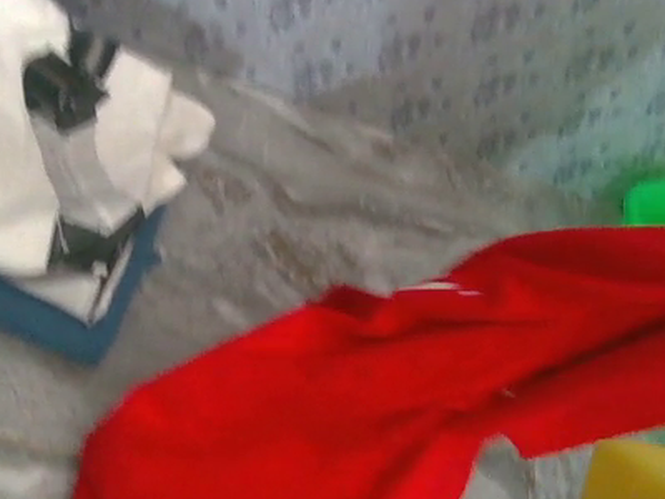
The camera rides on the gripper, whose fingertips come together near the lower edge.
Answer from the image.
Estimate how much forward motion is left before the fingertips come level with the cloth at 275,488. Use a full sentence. In the pointing direction, the distance still to close between the jaws and the cloth at 275,488 is 22.2 cm.
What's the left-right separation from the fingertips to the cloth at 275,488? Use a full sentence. For the fingers to line up with the cloth at 275,488, the hand should shift 1.3 cm to the right.
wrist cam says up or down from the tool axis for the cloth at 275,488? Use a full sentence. To aim directly at the cloth at 275,488, the end effector must shift, in its own camera frame, down.
